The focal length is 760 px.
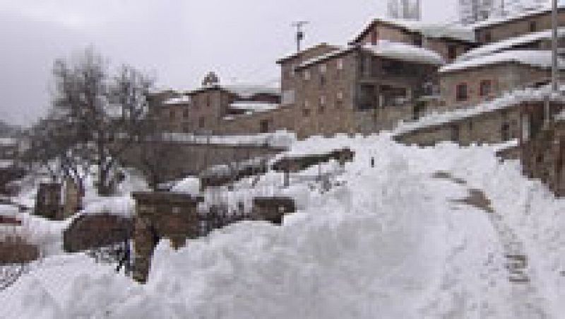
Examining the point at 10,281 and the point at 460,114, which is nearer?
the point at 10,281

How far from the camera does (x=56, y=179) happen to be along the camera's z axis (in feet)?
158

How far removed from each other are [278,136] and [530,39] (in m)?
18.8

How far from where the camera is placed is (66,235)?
58.9 ft

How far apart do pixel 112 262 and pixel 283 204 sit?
2.98 metres

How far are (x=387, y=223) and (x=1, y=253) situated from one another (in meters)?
8.20

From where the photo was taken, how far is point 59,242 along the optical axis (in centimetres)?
1828

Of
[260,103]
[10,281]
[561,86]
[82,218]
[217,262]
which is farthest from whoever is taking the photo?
[260,103]

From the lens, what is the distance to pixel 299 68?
5869 cm

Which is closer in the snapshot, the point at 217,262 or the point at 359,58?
the point at 217,262

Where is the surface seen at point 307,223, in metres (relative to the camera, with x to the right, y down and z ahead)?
(0.37, 0.94, 11.17)

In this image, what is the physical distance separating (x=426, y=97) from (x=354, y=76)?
7357 millimetres

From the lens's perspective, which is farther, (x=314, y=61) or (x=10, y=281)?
(x=314, y=61)

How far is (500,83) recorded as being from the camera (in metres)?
42.5

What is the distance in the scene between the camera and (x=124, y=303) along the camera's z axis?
6891 millimetres

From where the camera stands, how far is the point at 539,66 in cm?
4228

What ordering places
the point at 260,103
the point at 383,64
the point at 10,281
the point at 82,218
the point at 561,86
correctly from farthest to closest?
the point at 260,103, the point at 383,64, the point at 561,86, the point at 82,218, the point at 10,281

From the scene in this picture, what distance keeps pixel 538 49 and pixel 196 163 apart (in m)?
24.3

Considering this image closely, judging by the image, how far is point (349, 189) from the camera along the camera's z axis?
17812 mm

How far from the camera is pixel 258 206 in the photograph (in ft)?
42.4

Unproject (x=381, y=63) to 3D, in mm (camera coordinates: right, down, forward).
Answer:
(6997, -6773, 53594)

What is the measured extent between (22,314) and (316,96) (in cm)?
4984

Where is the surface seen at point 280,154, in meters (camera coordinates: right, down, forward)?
(-0.11, -0.31, 47.41)
